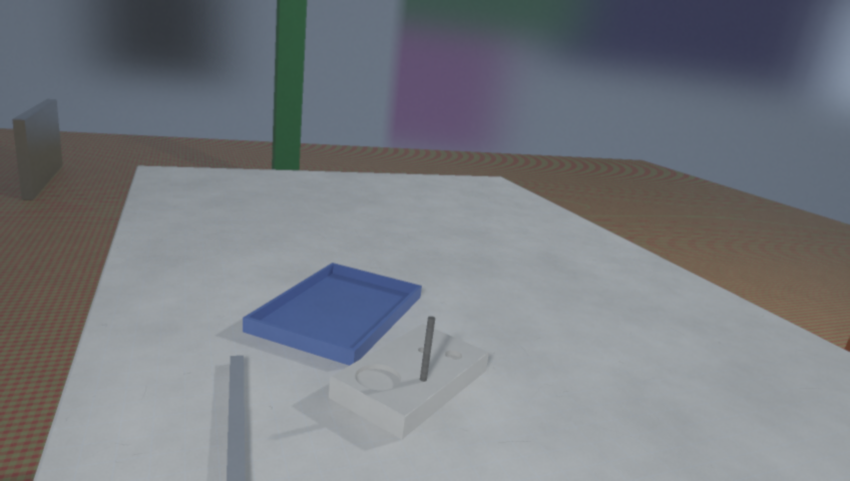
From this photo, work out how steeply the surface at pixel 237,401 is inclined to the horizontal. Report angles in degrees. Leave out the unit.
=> 0
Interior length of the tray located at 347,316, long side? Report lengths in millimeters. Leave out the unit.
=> 125
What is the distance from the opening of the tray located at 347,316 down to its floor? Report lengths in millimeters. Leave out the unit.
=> 9
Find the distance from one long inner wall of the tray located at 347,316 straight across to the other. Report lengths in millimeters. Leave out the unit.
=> 84
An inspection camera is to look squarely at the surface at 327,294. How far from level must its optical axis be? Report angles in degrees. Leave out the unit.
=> 90
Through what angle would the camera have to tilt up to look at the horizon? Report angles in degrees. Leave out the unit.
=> 19
